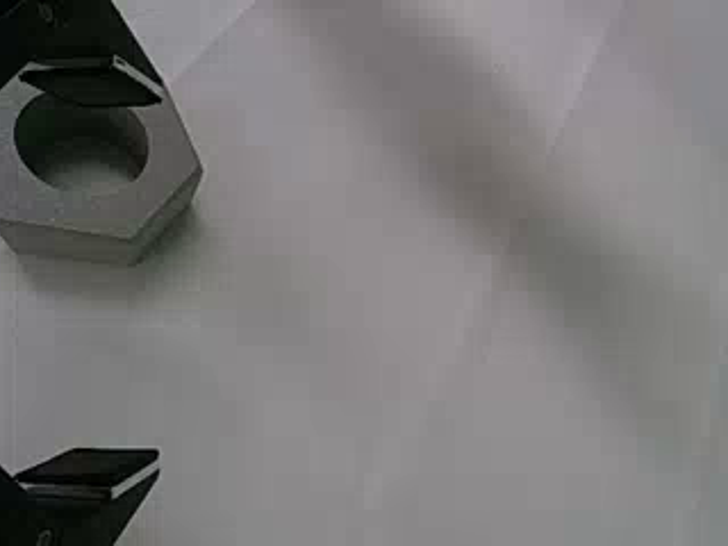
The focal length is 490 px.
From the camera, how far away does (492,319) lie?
0.362 meters

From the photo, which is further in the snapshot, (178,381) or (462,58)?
(462,58)

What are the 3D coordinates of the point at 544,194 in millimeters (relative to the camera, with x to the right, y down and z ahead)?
(156, -68, 416)

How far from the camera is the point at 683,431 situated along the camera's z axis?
43.8 cm

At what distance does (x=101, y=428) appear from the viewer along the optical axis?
241 millimetres

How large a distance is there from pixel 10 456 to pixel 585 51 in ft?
1.830

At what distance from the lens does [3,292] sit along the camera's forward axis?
0.238 m

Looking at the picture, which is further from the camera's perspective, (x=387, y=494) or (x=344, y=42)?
(x=344, y=42)

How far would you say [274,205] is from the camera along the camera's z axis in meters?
0.308

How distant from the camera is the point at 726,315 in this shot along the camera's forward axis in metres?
0.505

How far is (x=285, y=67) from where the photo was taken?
1.094 feet

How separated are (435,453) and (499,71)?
12.70 inches

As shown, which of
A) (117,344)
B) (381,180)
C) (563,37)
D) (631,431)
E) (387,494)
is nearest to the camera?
(117,344)

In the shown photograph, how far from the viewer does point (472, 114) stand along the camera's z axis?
39.9cm

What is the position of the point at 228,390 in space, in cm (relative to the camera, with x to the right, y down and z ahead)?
(-7.3, 6.4, 27.1)

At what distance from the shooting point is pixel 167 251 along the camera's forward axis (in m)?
0.274

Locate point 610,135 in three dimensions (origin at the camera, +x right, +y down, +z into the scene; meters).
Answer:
(0.246, -0.138, 0.475)

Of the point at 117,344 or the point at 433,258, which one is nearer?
the point at 117,344

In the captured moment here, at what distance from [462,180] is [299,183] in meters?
0.134

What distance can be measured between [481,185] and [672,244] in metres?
0.246

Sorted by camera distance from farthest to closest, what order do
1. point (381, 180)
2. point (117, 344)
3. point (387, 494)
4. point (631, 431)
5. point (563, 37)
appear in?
point (563, 37)
point (631, 431)
point (381, 180)
point (387, 494)
point (117, 344)

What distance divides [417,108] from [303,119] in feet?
0.314

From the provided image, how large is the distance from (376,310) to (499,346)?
10.4cm
